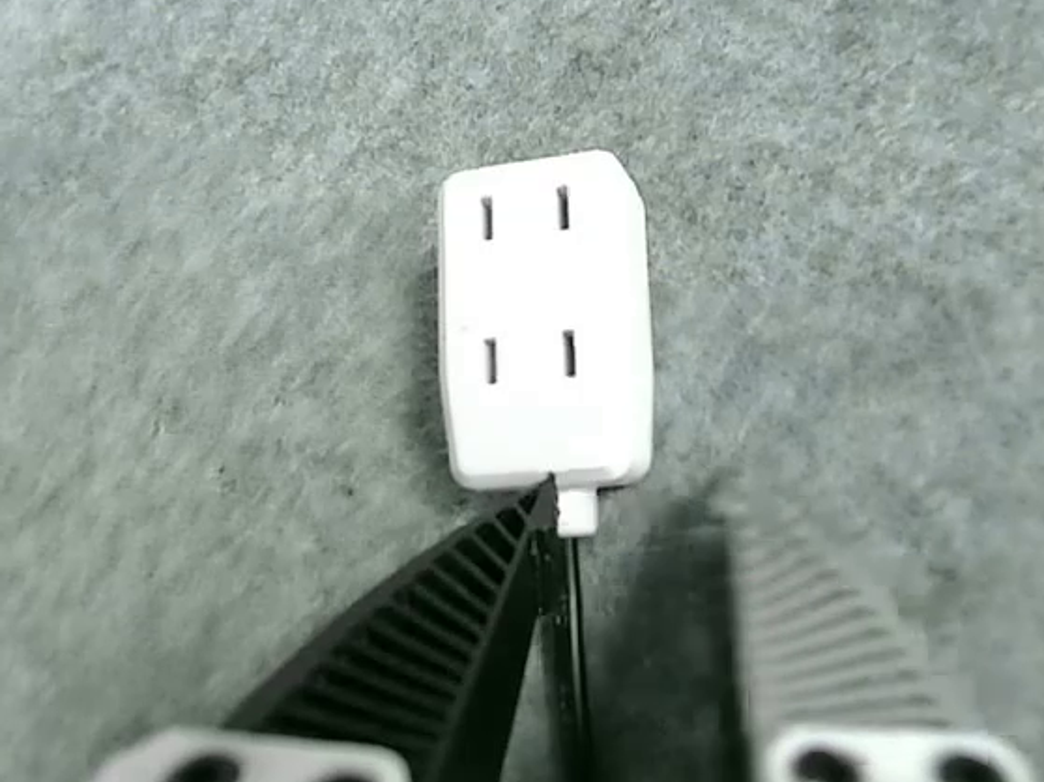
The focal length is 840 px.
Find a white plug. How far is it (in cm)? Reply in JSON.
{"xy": [547, 333], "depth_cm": 12.0}
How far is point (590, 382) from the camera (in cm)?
11.9
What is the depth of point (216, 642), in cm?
14.1
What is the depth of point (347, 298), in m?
0.156
